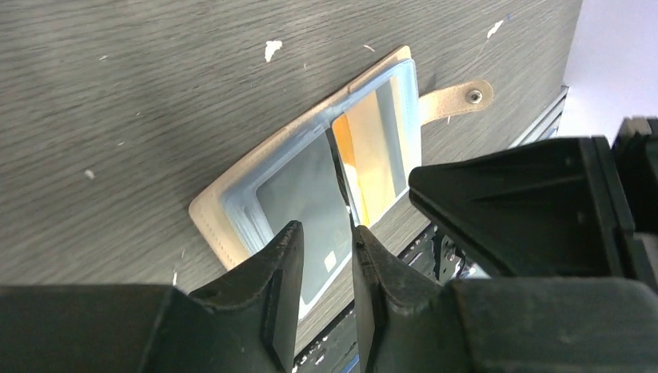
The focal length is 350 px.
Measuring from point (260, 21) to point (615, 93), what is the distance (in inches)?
23.37

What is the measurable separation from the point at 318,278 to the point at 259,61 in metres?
0.119

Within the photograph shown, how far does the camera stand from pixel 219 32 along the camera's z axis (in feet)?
0.417

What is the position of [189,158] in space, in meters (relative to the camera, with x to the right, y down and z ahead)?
(-0.054, -0.011, 0.135)

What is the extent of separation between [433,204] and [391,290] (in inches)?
4.19

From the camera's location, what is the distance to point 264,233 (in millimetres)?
152

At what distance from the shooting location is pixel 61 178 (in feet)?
0.350

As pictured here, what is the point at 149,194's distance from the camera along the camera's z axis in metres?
0.128

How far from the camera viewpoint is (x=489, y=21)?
280 millimetres

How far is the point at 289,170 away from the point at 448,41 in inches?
6.58

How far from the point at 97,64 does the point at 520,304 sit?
4.85 inches

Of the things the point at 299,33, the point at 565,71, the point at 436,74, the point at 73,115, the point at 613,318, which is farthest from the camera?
the point at 565,71

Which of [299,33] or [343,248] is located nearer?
[299,33]

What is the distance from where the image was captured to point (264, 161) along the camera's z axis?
15.1 centimetres

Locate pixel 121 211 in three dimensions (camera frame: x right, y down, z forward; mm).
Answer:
(-74, 9, 123)

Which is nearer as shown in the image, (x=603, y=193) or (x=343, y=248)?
(x=603, y=193)

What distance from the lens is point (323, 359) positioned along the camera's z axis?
0.261 meters

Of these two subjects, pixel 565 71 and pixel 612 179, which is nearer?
pixel 612 179

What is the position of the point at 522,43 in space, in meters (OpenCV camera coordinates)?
(0.197, -0.145, 0.347)

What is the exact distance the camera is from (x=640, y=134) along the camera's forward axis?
0.413ft

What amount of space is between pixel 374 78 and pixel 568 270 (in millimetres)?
126

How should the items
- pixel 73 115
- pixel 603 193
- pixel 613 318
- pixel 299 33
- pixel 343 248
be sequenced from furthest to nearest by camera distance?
1. pixel 343 248
2. pixel 299 33
3. pixel 603 193
4. pixel 73 115
5. pixel 613 318

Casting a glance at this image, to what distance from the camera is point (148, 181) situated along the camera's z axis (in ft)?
0.414
